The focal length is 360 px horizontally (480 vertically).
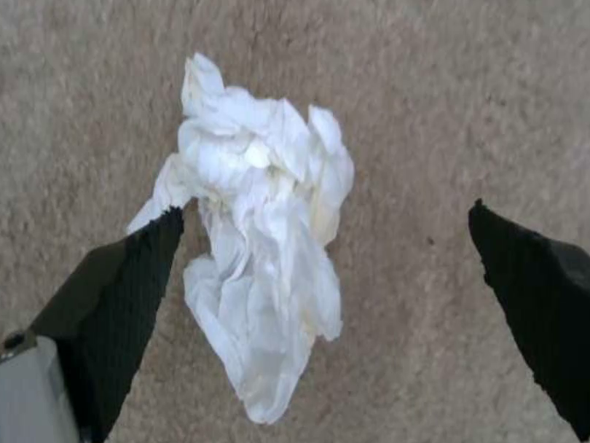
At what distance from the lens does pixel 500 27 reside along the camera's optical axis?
145mm

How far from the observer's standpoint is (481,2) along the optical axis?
0.146 meters

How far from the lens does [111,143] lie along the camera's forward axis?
14.4 centimetres

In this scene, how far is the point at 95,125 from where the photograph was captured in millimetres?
145

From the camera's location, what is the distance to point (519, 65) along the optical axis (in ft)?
0.473

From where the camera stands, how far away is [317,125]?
0.129 m

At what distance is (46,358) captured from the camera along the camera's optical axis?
0.066 m

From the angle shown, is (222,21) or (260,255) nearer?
(260,255)

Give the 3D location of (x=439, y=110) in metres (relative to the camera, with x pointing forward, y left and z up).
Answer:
(0.144, -0.059, 0.034)

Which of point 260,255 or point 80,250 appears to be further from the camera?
point 80,250

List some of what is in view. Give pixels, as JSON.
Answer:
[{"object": "white tissue", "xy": [269, 288]}]

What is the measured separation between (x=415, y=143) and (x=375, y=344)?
0.063 metres

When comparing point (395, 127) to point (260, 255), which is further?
point (395, 127)

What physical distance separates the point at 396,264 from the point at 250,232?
0.195ft

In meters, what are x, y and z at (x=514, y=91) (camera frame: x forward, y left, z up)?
(0.144, -0.090, 0.040)

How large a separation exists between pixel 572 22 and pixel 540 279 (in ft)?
0.348

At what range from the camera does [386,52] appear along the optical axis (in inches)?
5.71

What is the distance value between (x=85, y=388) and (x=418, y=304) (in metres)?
0.115
